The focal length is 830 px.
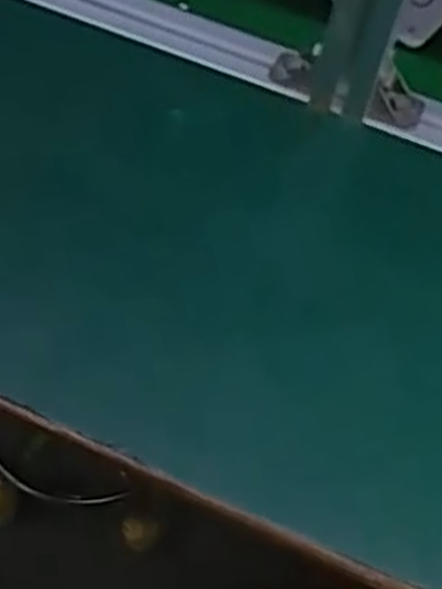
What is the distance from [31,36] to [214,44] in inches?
5.20

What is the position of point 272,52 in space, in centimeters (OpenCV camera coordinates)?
(3.3, -16.4, 62.1)

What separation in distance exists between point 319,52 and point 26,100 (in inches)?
7.89

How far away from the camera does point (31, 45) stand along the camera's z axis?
62.3 centimetres

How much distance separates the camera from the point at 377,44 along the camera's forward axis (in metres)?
0.569

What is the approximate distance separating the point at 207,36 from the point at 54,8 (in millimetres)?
114

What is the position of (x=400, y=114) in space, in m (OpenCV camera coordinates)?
(0.118, -0.116, 0.602)

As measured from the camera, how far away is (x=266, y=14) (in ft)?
2.160

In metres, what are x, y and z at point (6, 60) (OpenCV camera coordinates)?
(-0.155, -0.164, 0.615)

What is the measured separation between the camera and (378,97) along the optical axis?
1.932ft

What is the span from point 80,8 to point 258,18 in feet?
0.430

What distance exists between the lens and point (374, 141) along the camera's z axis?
23.36 inches

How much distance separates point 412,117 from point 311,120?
0.221 feet

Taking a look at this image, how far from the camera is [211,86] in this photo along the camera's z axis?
1.996 ft

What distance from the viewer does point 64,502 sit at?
3.469 ft

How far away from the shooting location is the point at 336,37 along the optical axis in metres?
0.585

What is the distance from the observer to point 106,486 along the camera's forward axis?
109.7 cm
